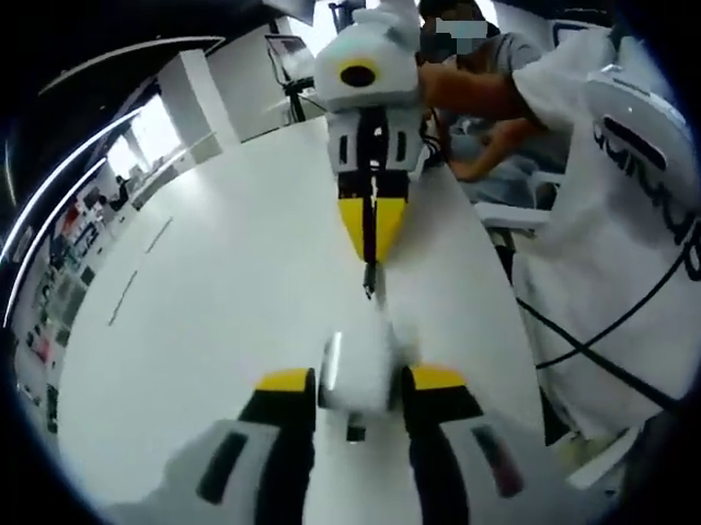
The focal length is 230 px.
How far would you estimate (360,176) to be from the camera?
0.169 metres

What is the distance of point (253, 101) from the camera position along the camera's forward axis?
12.066ft

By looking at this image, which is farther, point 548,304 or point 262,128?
point 262,128

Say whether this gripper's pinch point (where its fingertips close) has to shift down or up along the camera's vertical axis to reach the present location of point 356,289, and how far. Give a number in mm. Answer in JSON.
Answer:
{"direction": "up", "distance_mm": 29}

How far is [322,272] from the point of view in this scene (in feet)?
0.632

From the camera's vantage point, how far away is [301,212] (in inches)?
10.30

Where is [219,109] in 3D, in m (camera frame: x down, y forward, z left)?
(-2.884, 3.125, 2.568)

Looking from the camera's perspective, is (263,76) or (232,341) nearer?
(232,341)

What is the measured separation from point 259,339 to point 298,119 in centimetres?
97.1

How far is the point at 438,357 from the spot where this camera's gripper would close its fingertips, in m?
0.054

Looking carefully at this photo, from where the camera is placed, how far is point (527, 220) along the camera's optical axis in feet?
1.362

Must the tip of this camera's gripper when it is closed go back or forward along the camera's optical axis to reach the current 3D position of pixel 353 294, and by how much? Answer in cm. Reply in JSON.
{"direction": "forward", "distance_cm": 4.6}

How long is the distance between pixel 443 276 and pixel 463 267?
1.9cm

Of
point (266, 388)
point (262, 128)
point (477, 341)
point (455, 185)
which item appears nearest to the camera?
point (266, 388)

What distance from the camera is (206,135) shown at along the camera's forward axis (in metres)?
3.138

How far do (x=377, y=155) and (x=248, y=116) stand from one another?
537.3 cm

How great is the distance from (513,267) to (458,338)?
1.191 ft

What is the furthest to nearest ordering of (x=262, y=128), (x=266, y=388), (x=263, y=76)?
(x=262, y=128) > (x=263, y=76) > (x=266, y=388)

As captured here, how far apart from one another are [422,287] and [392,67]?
0.157m

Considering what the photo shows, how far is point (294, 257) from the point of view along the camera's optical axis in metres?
0.213

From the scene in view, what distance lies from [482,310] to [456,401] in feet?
0.284

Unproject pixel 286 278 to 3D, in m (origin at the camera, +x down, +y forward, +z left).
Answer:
(0.015, 0.198, 0.060)

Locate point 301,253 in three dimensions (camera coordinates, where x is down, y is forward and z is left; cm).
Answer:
(-0.8, 21.5, 5.0)

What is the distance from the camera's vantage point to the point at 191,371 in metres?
0.152

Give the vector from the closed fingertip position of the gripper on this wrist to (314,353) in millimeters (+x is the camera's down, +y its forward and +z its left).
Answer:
(12, 22, 24)

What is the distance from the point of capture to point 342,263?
19.5 centimetres

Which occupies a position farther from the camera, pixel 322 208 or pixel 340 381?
pixel 322 208
